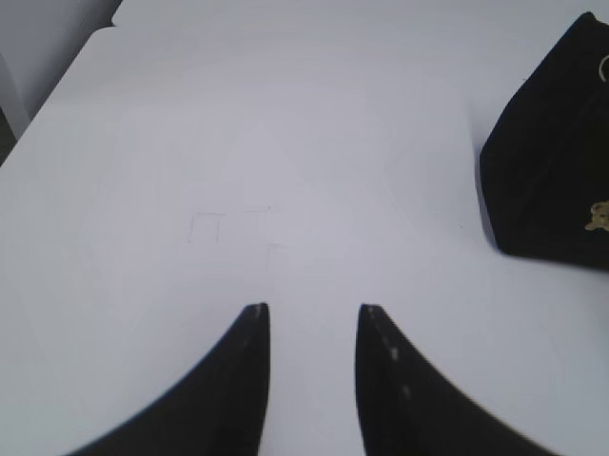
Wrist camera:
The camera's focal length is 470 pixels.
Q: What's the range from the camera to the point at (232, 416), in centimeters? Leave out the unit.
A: 7.2
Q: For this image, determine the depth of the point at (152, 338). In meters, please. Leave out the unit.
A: 0.380
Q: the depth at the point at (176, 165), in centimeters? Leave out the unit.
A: 51.3
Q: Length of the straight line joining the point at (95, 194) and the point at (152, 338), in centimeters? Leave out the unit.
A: 18.3
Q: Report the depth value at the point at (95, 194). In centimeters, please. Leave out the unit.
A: 48.1
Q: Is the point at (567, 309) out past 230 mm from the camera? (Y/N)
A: Y
